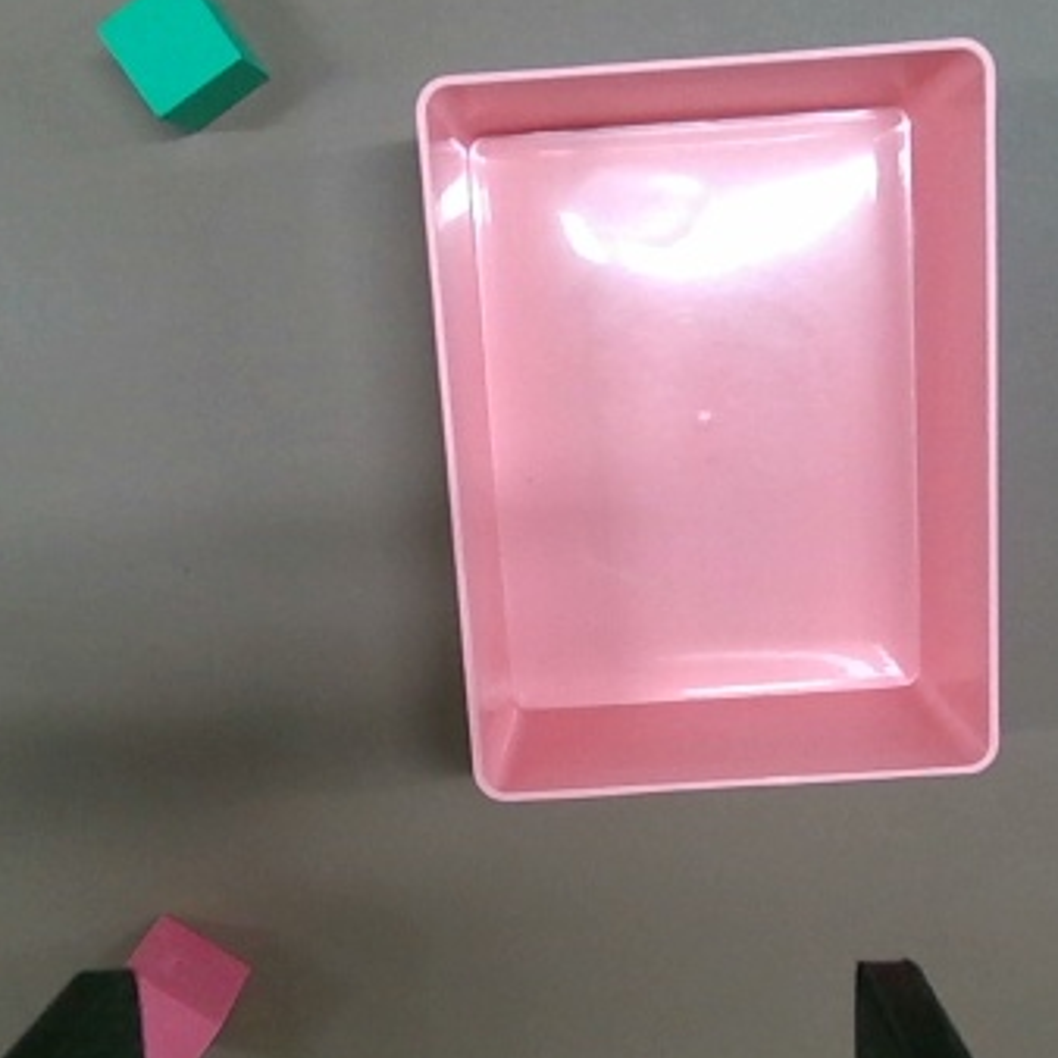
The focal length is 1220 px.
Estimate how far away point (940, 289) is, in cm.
57.2
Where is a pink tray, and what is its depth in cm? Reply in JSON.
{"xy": [715, 270], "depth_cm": 61.1}
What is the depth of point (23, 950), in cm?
69.2
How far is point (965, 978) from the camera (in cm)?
68.1
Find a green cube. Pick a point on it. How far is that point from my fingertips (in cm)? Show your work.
Where the fingertips would meet: pixel (499, 981), depth ≈ 16.4 cm
Green cube: pixel (186, 57), depth ≈ 55.0 cm
Ahead = object depth − fingertip depth = 55.0 − 16.4 = 38.6 cm
Right of the fingertips ≈ -16.9 cm
Down from the fingertips ≈ -28.0 cm
Straight-line distance = √(ahead² + right² + down²) = √(38.6² + (-16.9)² + (-28.0)²) = 50.6 cm
